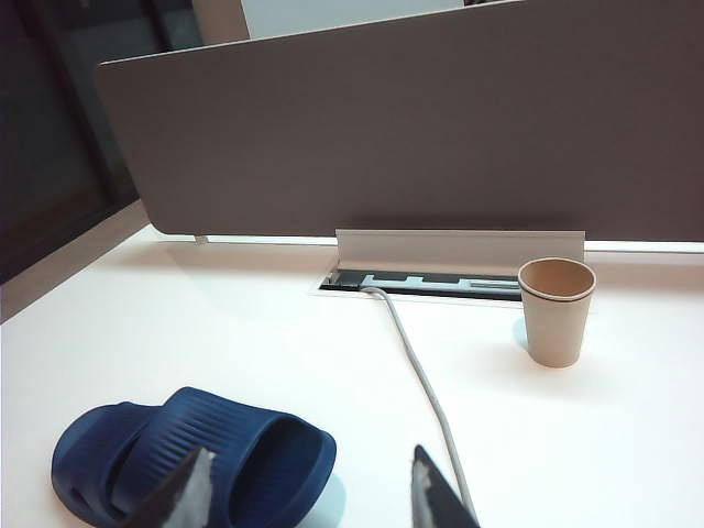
From the hand camera's perspective, the slipper at 272,464 is offset from the gripper centerline by 26.5 centimeters down.
I need to move sideways to line up with the slipper at 272,464, and the move is 6.4 centimeters left.
The slipper at 272,464 lies at roughly 40.0 centimeters from the camera.
